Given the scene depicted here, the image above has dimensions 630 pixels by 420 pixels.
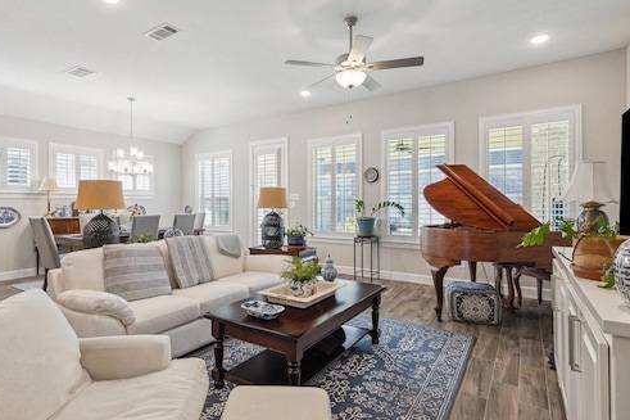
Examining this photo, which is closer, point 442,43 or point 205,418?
point 205,418

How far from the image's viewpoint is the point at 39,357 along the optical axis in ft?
4.18

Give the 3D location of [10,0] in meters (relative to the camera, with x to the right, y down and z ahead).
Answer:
(-2.57, -1.77, 2.68)

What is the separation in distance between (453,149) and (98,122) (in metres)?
6.39

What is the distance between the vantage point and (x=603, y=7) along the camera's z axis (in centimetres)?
319

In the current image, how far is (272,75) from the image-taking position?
4.57 metres

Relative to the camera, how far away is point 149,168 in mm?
6291

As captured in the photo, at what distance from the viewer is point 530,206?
4.54 m

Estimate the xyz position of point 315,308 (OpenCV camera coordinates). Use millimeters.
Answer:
(-10, 729, 2567)

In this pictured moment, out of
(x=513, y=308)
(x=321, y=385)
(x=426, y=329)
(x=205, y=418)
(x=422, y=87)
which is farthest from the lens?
(x=422, y=87)

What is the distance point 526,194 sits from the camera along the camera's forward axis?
4569mm

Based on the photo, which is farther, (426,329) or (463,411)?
(426,329)

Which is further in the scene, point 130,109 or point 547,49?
point 130,109

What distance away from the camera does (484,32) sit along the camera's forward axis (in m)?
3.58

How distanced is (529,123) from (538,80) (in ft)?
1.79

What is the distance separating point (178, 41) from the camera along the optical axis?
11.6 feet

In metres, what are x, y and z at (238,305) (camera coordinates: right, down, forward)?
(-0.60, 0.72, 2.60)

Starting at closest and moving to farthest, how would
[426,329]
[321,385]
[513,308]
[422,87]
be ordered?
[321,385]
[426,329]
[513,308]
[422,87]

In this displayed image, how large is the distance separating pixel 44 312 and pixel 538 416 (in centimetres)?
269

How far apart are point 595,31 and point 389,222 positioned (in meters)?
3.20

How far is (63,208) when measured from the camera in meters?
5.87

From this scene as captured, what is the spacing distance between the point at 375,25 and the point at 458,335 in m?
3.04

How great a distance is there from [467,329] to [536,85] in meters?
3.19
